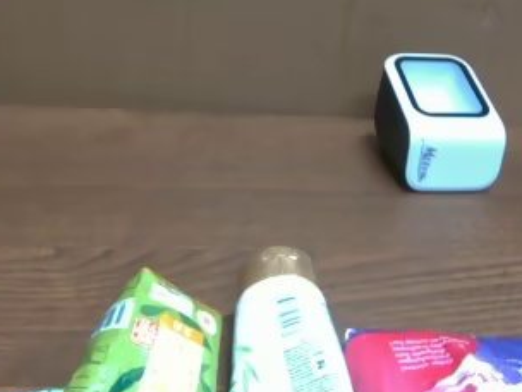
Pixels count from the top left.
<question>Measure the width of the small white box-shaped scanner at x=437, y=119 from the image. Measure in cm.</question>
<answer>11 centimetres</answer>
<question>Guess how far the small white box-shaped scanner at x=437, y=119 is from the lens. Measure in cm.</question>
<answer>48 centimetres</answer>
